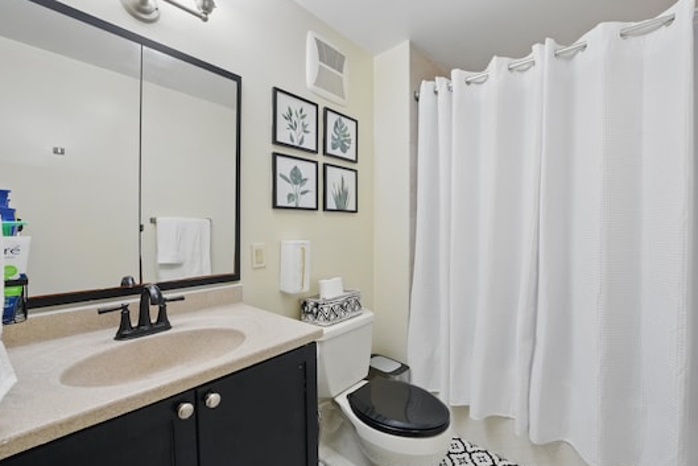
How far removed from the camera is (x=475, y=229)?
154 centimetres

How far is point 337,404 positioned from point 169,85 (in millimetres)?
1404

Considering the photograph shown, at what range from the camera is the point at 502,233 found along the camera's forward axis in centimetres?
141

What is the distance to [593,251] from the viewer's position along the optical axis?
114 centimetres

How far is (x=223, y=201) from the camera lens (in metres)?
1.28

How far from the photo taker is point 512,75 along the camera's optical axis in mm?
1428

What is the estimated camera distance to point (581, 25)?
1560mm

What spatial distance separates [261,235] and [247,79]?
0.66 metres

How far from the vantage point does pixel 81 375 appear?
805mm

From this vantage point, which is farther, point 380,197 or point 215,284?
point 380,197

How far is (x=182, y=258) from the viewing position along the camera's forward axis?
1186 mm

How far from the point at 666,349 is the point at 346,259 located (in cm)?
136

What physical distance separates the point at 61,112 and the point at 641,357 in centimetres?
208

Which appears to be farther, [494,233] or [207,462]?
[494,233]

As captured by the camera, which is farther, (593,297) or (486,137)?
(486,137)

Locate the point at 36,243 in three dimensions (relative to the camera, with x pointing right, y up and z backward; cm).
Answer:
(-85, -3, -92)

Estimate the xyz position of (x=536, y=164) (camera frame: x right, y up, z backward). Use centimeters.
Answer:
(81, 29, -129)

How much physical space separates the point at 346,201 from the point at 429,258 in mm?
557

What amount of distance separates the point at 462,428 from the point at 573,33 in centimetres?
222

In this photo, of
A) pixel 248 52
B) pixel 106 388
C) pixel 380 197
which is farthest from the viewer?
pixel 380 197

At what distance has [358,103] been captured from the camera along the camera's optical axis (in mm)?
1822

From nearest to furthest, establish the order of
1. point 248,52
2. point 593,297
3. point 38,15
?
1. point 38,15
2. point 593,297
3. point 248,52

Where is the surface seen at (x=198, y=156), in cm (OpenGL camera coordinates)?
(-56, 29, -122)
